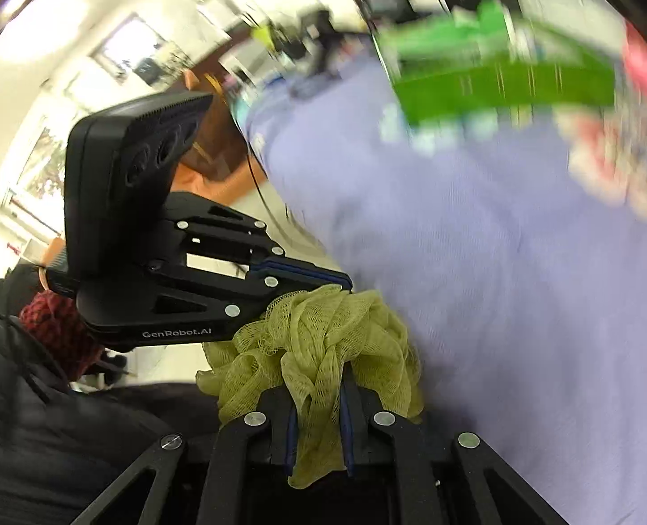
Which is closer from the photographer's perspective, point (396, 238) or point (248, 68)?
point (396, 238)

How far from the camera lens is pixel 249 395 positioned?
96 millimetres

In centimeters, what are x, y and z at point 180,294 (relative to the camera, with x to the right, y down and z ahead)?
(-5.7, 1.2, 10.0)

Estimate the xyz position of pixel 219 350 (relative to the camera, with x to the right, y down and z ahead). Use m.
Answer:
(-0.051, 0.042, 0.122)

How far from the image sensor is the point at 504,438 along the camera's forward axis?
92 mm

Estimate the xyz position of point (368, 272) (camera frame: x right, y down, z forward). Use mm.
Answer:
(30, 6, 184)

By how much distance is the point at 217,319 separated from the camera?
9.9cm

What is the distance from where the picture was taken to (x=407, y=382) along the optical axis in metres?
0.109

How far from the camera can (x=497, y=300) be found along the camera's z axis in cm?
12.8

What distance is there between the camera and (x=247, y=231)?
133 mm

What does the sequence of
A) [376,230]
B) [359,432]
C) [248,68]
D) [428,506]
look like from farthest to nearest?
[248,68] > [376,230] > [359,432] > [428,506]

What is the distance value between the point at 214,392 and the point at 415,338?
11.1 cm

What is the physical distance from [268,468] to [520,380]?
0.124 m

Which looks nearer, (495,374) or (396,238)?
(495,374)

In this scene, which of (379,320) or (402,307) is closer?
(379,320)

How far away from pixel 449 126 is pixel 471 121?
2.2cm

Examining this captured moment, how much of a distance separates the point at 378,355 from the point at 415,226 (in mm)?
100

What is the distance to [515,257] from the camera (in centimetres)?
13.3

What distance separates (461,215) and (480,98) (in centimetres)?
14.1

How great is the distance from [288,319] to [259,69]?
2.578 ft

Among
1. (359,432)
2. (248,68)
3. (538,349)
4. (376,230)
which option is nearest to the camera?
(359,432)

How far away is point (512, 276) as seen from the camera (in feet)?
0.425

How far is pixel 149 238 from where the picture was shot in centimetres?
10.7
